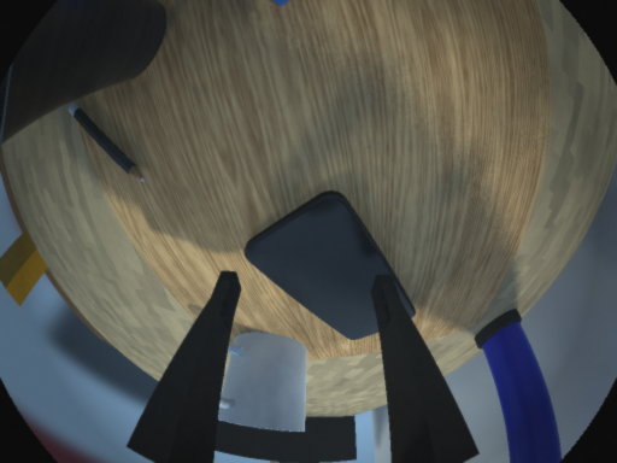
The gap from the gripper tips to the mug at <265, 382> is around 12.3 cm.
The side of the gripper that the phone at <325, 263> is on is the right.
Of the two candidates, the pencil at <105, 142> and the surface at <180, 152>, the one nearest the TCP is the surface at <180, 152>.
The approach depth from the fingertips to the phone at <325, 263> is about 1.6 cm.
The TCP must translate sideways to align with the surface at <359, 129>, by 2.6 cm right.
